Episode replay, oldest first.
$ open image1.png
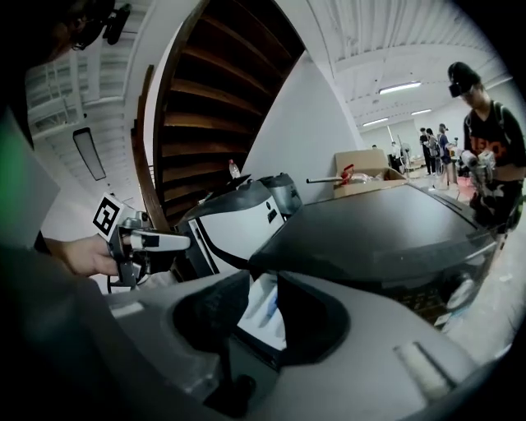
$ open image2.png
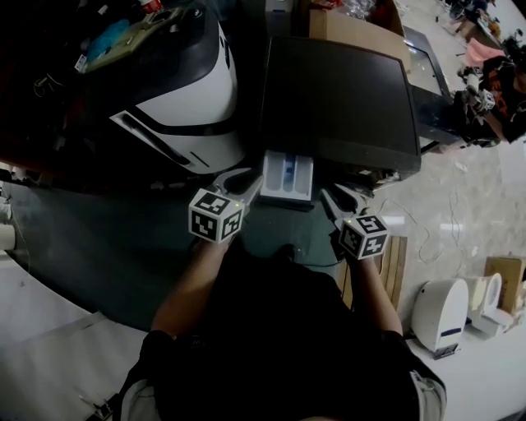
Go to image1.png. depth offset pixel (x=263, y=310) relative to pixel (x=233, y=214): -35.5 cm
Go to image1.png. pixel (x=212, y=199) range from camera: 66.5 cm
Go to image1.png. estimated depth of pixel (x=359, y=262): 19.5 cm
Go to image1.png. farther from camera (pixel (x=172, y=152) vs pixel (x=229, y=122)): Pixel (x=229, y=122)
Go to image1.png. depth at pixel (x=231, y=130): 129.7 cm
